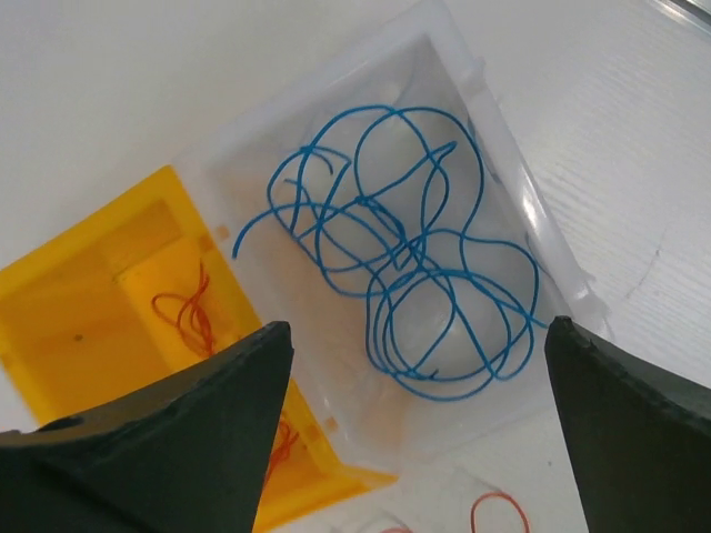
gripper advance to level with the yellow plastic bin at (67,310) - 0.06 meters
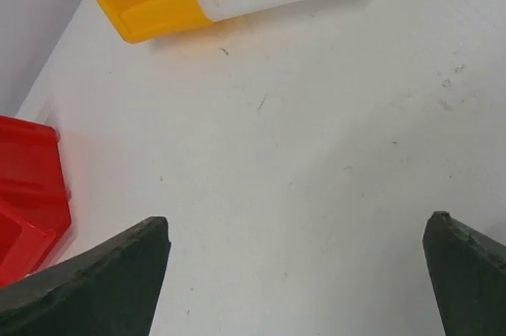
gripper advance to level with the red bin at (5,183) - 0.18 meters
